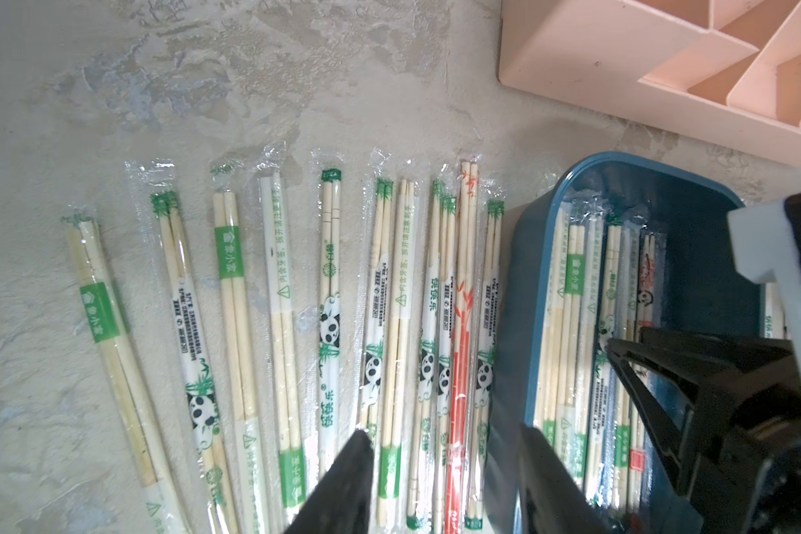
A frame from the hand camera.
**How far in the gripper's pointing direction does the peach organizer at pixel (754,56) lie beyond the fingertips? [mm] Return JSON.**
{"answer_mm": 192}

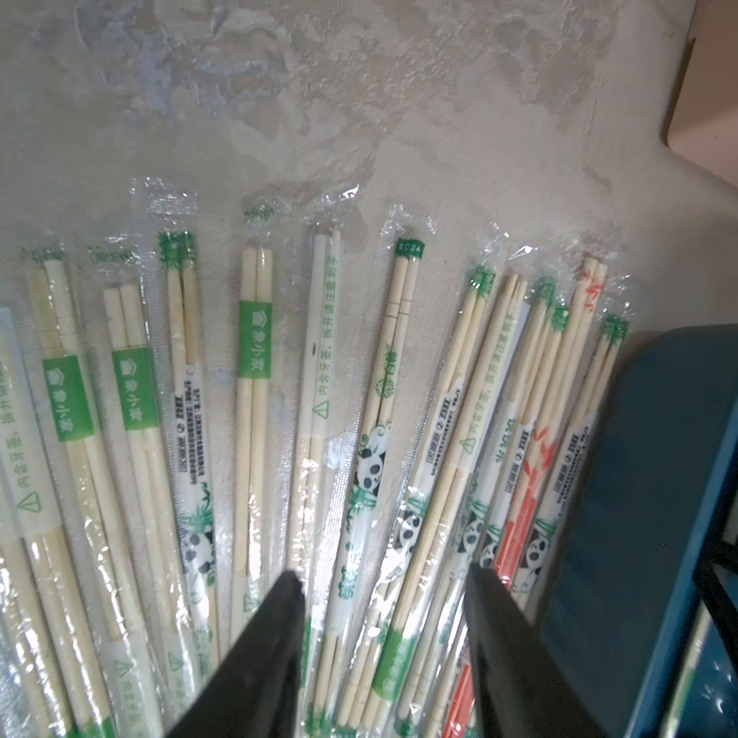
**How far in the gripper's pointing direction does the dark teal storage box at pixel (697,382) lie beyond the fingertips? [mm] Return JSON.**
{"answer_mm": 70}

